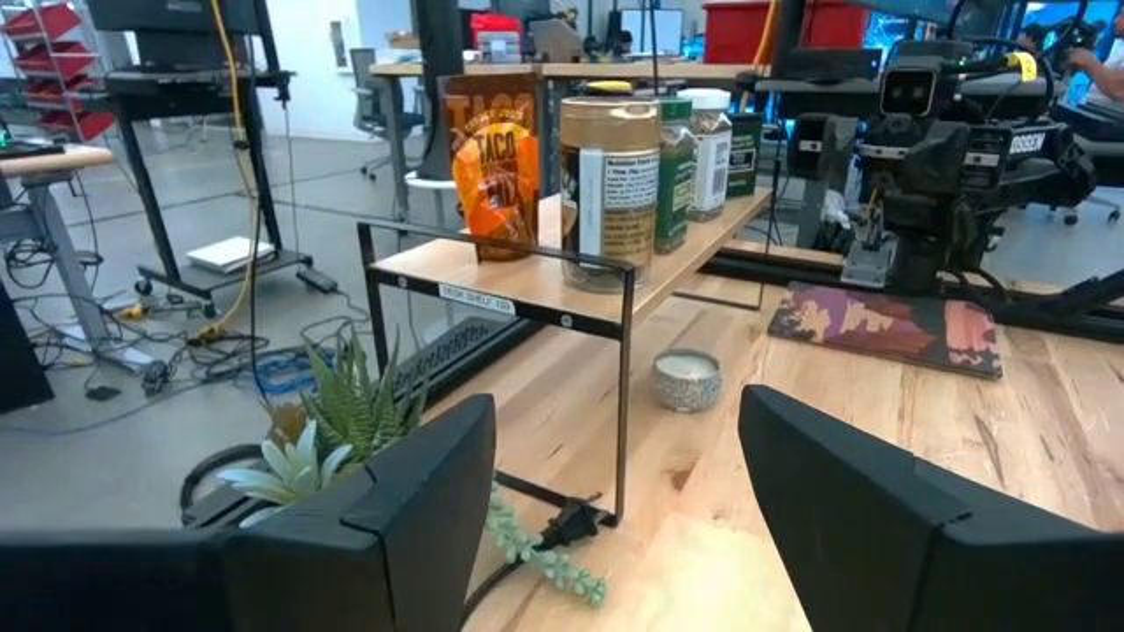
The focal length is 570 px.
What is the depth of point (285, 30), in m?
4.893
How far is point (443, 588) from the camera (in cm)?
8.3
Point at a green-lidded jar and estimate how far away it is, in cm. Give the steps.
Location: (677, 141)
Edge pixels: (673, 250), (679, 99)
Apparent size = √((679 − 673)² + (250 − 99)²) = 151 px
Real size ≈ 10.4 cm
Depth = focal length × real size / apparent size = 570 × 10.4 / 151 = 39.3 cm
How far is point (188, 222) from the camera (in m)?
3.402
